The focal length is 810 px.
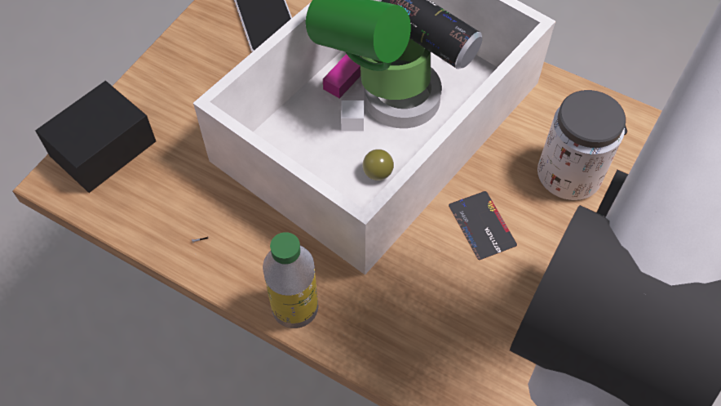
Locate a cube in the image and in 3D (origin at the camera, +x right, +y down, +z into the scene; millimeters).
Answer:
[352, 115], at (-10, -113, 1053)

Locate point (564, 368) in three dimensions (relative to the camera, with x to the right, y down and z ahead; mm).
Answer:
(123, 99, 488)

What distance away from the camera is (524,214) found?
3.324 feet

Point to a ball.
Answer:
(378, 164)

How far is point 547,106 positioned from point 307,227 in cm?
37.5

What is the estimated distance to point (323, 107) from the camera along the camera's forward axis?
3.601ft

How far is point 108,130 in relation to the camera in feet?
3.312

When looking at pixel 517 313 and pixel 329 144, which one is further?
pixel 329 144

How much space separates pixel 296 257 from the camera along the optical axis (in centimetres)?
82.2

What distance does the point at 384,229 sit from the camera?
3.051 ft

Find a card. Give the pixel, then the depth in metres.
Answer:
(482,225), 1.004 metres

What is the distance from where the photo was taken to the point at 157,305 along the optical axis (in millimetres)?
1872

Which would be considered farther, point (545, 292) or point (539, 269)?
point (539, 269)

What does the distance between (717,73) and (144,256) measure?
711 millimetres

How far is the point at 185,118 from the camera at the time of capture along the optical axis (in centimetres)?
109.1

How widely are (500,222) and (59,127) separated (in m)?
0.560

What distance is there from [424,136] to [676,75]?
1425 mm

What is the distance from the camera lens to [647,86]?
2.212 m

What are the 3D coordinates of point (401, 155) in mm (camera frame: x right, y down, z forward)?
(54, -62, 1056)

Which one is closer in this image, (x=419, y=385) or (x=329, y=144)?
(x=419, y=385)

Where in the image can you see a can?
(440, 31)
